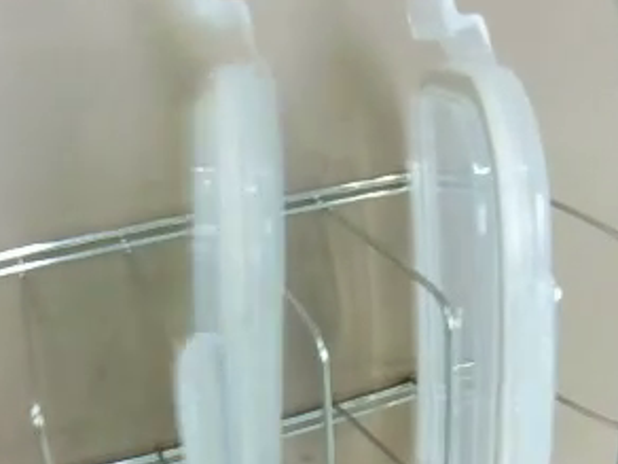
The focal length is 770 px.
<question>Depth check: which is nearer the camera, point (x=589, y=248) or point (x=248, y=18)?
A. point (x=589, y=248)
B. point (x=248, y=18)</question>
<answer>B. point (x=248, y=18)</answer>
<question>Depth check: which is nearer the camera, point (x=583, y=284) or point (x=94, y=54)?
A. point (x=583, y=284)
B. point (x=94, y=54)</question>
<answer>B. point (x=94, y=54)</answer>
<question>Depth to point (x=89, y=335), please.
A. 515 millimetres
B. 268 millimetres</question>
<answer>B. 268 millimetres</answer>
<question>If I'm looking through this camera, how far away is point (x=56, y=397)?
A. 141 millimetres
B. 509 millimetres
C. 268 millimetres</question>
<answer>C. 268 millimetres</answer>
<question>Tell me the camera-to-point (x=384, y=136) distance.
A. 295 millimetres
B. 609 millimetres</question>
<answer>A. 295 millimetres</answer>
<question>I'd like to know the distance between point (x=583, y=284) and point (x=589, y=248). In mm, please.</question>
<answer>17 millimetres.</answer>
